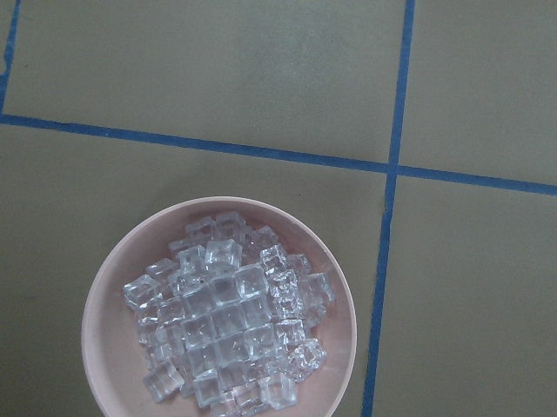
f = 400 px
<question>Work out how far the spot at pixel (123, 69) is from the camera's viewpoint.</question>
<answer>approx. 41.4 centimetres</answer>
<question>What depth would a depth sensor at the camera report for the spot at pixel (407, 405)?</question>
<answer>approx. 39.0 centimetres</answer>
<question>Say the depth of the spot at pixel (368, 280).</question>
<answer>approx. 40.0 centimetres</answer>
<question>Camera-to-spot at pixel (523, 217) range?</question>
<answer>approx. 40.9 centimetres</answer>
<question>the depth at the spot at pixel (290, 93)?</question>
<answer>approx. 41.5 centimetres</answer>
